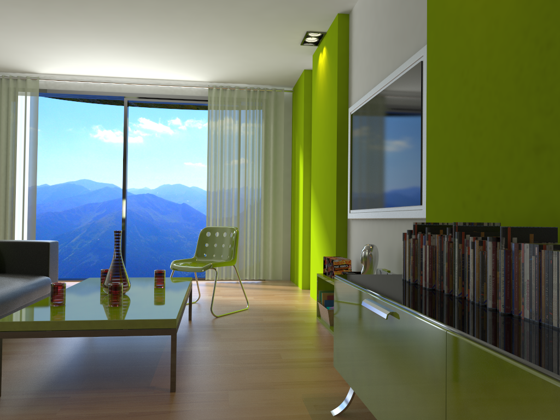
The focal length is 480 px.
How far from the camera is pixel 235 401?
2196mm

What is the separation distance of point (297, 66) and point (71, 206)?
824 cm

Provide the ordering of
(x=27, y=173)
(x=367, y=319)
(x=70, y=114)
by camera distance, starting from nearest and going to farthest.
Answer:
1. (x=367, y=319)
2. (x=27, y=173)
3. (x=70, y=114)

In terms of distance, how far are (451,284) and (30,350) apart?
2590 mm

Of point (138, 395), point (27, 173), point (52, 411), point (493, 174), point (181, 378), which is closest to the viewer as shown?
point (493, 174)

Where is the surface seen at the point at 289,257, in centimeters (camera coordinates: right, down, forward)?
(12, 66, 665)

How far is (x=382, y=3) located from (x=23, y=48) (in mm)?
3924

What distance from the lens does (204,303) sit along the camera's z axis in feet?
15.6

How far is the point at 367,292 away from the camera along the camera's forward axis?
1696mm

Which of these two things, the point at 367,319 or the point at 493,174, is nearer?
the point at 367,319

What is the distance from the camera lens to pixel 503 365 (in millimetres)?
895

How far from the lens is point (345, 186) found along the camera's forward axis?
4.21m

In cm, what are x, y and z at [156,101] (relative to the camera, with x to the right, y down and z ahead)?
(-165, -145, 651)

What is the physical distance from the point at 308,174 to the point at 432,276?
413 centimetres

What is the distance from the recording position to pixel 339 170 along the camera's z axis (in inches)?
166

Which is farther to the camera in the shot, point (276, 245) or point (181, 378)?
point (276, 245)

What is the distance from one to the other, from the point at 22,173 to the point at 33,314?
14.4 ft

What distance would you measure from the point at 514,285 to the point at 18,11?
462 centimetres

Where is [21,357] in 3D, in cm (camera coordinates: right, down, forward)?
(-151, 86, 283)

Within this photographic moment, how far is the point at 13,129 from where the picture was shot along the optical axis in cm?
611

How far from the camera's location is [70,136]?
11837 millimetres

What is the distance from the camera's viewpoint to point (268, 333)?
3.50 metres

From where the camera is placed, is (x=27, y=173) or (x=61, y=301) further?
(x=27, y=173)
